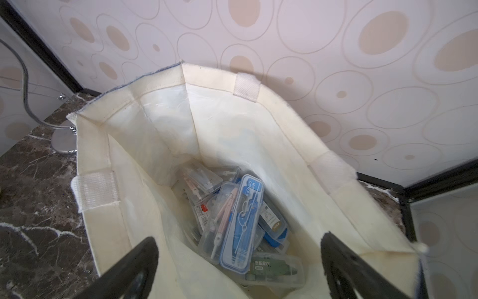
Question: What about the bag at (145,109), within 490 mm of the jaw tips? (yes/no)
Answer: yes

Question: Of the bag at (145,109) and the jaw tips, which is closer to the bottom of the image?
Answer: the jaw tips

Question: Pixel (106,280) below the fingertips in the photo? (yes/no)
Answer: yes

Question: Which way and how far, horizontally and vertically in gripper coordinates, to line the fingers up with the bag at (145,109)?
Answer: left 149 mm / up 23 mm

